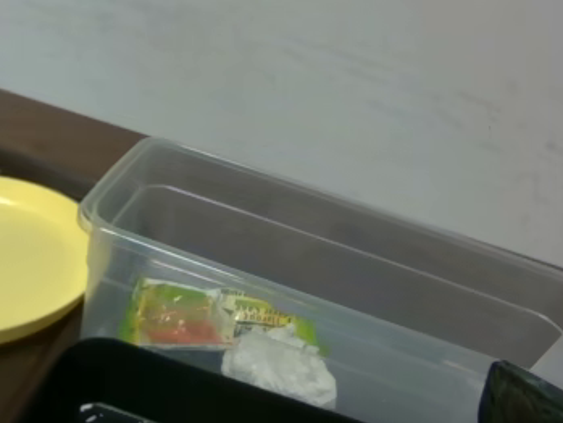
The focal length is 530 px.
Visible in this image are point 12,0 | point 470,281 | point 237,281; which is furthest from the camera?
point 12,0

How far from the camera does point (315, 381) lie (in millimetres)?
289

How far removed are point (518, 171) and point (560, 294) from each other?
0.883ft

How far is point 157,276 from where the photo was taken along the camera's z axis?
25.8 cm

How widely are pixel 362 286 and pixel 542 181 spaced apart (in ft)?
1.102

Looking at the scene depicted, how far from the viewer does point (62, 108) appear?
60.0 centimetres

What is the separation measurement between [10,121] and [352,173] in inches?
15.17

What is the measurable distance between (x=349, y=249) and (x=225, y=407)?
0.495 ft

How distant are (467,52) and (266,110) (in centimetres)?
21.2

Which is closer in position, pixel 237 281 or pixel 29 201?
pixel 237 281

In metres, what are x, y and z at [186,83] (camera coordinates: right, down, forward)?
(-0.109, -0.145, 0.585)

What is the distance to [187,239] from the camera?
371 millimetres

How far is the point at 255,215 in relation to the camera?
1.199 ft

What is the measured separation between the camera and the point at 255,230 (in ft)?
1.215

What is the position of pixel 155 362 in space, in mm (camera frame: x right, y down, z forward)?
(-65, 78, 263)

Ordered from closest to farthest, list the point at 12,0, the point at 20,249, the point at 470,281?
the point at 20,249 < the point at 470,281 < the point at 12,0

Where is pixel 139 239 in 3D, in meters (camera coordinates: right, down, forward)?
(-0.069, 0.014, 0.247)

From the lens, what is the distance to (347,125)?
23.61 inches

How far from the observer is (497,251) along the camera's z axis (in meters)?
0.378

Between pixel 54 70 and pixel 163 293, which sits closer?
pixel 163 293

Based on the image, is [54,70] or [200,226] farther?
[54,70]

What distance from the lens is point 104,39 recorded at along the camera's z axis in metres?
0.567

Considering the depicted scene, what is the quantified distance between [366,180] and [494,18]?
0.205 m
